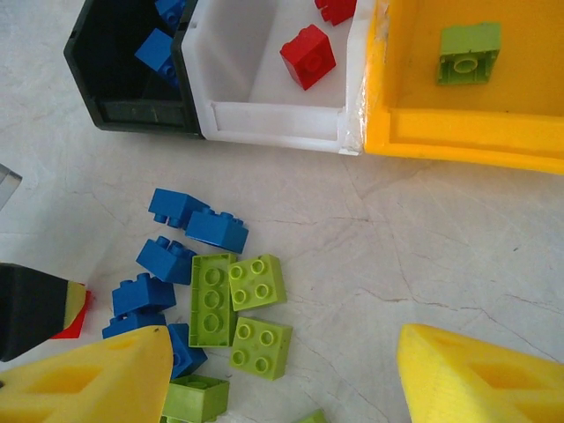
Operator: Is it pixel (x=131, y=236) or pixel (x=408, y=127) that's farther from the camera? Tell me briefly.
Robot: Pixel (x=131, y=236) is further.
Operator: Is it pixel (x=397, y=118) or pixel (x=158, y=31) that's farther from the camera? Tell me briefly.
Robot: Pixel (x=158, y=31) is further.
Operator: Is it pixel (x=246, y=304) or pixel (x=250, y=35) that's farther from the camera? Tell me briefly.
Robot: Pixel (x=250, y=35) is further.
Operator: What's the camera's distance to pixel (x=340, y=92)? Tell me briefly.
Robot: Around 264 mm.
